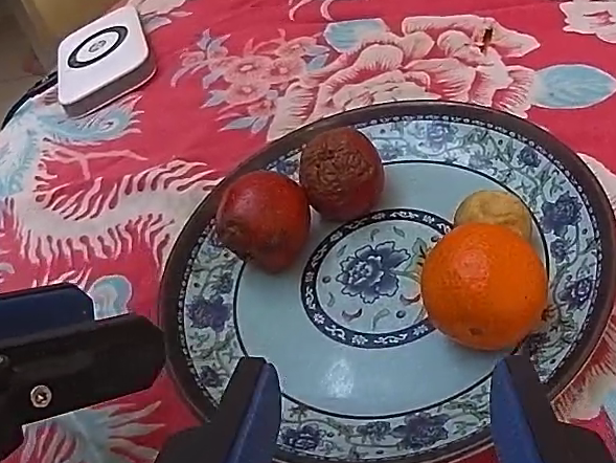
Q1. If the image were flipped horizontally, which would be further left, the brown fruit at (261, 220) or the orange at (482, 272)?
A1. The orange

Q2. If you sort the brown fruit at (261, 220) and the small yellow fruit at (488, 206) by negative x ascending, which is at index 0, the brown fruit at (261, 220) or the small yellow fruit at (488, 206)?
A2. The small yellow fruit

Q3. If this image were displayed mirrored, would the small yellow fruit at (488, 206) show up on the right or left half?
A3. Left

